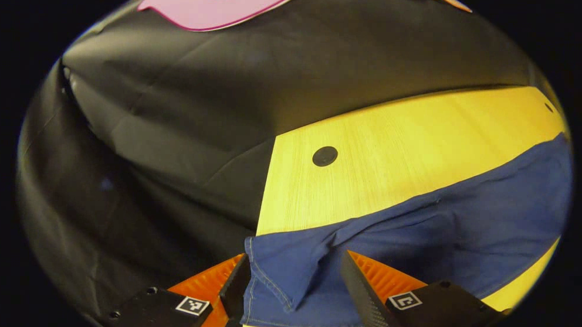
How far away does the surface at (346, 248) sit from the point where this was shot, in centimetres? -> about 19.7 cm
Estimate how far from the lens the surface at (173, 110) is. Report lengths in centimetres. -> about 35.8 cm
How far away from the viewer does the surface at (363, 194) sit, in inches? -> about 9.8 in
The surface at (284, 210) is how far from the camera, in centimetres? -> about 29.5 cm
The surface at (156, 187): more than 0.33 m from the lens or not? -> yes
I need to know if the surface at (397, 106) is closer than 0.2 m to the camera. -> no
